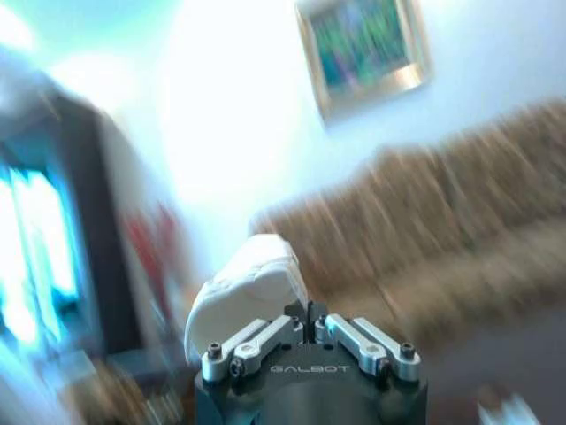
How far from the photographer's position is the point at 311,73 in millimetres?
2155

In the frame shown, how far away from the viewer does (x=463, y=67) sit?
2007 mm

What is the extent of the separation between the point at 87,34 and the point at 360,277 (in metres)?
2.594

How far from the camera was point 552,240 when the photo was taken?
1241 millimetres

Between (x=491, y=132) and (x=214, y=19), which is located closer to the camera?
(x=491, y=132)

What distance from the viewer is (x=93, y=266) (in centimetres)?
206.7

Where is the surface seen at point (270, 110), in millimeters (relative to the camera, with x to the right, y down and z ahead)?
(-123, -612, 2222)

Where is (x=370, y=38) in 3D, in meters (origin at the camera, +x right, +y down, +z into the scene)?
(0.625, -0.974, 2.097)

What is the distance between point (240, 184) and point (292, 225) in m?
0.591

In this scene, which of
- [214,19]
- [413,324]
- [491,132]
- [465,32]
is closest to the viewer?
[413,324]

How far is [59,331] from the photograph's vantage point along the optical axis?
2071 mm

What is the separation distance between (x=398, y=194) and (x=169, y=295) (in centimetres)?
186.3

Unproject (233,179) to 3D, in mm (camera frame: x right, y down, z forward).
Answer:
(-420, -216, 2273)

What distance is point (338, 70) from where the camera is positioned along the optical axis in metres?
2.138

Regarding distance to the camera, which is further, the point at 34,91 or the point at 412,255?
the point at 34,91

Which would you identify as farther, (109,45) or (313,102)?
(109,45)

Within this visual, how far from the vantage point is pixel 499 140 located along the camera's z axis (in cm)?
167.5

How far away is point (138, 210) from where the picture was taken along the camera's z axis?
242.2cm

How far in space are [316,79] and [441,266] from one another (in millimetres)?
1309

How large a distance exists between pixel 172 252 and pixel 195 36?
1.331m

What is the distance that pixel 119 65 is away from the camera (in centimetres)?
245.5

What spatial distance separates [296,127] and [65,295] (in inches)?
76.80

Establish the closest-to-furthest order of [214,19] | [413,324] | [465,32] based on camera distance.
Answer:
[413,324]
[465,32]
[214,19]
